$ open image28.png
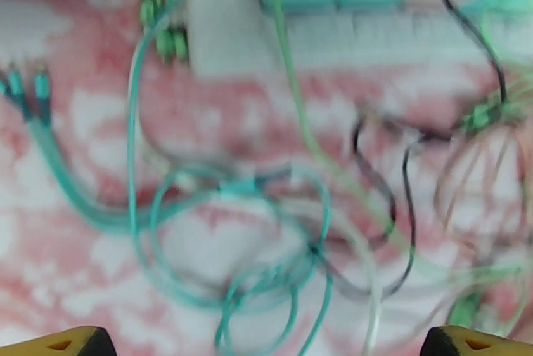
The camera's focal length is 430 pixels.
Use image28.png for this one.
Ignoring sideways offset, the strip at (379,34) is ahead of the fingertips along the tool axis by 7.3 in.
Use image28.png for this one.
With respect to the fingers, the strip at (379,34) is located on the right.
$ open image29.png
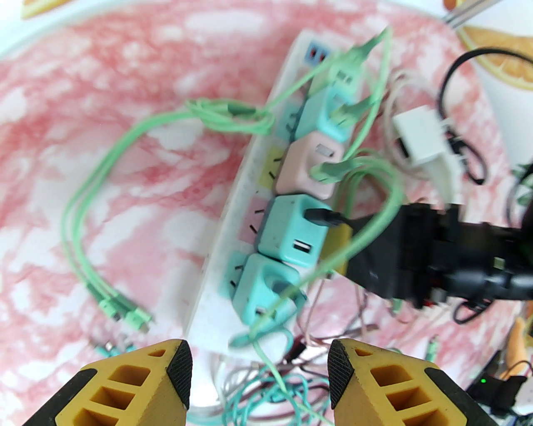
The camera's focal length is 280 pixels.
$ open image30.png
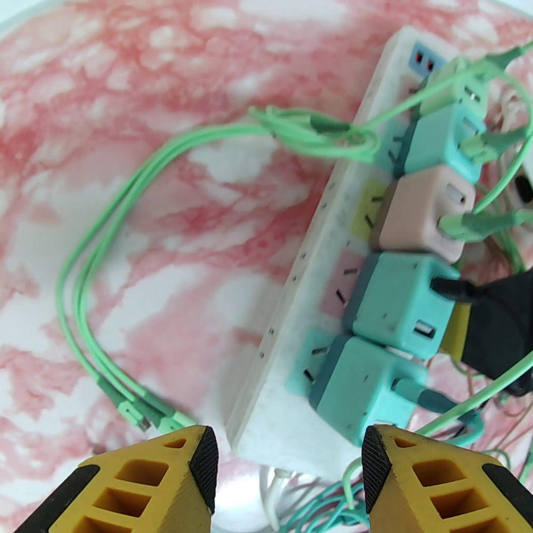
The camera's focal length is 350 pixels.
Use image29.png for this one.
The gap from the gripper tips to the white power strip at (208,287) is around 3.9 in.
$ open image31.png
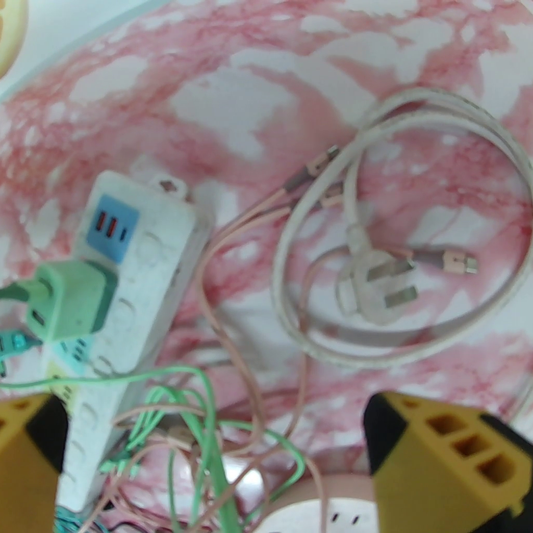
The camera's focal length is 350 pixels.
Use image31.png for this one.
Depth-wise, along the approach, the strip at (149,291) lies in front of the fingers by 4.0 in.
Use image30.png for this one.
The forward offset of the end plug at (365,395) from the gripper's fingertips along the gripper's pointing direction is 1.2 in.
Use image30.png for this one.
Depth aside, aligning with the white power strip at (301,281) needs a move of 0.6 in right and 0.0 in up.
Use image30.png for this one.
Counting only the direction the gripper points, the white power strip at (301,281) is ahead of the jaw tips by 3.4 in.
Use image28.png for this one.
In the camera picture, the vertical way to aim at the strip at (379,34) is up.
